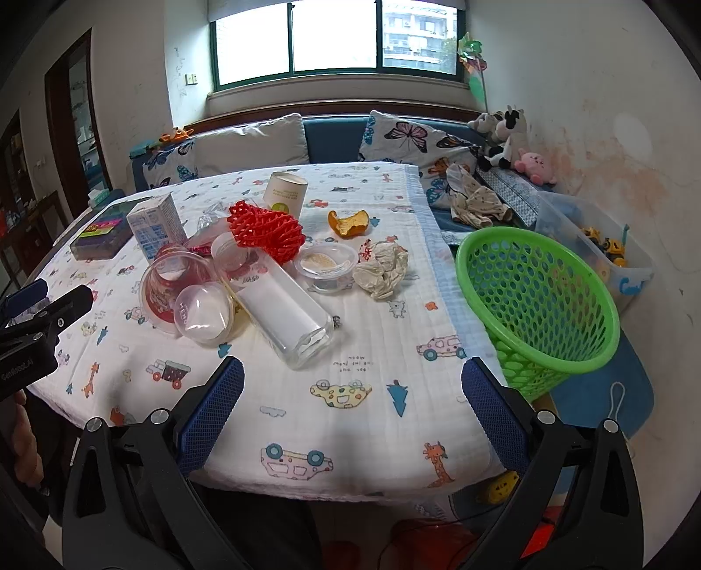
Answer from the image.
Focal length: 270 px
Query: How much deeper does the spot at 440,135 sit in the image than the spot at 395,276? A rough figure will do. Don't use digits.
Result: eighty-seven centimetres
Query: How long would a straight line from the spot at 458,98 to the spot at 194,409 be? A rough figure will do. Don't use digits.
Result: two hundred twenty-eight centimetres
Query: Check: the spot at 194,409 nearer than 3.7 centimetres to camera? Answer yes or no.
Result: no
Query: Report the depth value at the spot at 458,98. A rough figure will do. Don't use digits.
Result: one hundred sixty centimetres
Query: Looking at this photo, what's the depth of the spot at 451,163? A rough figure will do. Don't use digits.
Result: one hundred fifteen centimetres
